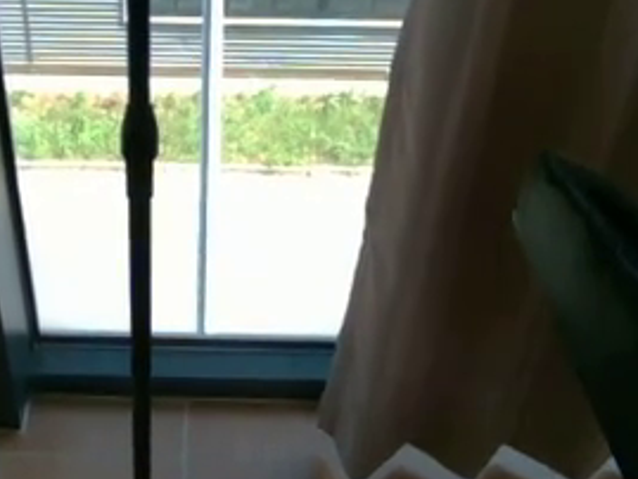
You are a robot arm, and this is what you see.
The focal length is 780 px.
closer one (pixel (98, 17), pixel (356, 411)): pixel (98, 17)
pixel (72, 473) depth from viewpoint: 133cm
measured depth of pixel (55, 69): 112cm
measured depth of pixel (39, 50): 109cm
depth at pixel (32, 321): 141cm
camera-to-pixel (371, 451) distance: 133cm
